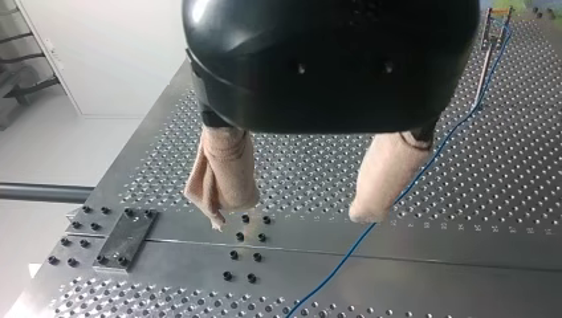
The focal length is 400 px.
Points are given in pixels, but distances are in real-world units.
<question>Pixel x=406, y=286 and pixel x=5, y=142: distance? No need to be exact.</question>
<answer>About 210 centimeters</answer>
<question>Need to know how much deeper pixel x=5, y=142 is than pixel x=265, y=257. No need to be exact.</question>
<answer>About 142 centimeters</answer>
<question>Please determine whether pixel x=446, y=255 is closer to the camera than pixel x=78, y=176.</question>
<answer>Yes</answer>
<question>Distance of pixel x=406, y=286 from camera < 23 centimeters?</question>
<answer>No</answer>
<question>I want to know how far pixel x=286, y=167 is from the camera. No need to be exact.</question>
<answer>About 63 centimeters</answer>
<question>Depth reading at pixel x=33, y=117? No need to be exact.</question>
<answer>About 207 centimeters</answer>
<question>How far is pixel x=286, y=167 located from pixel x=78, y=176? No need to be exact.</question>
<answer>About 134 centimeters</answer>
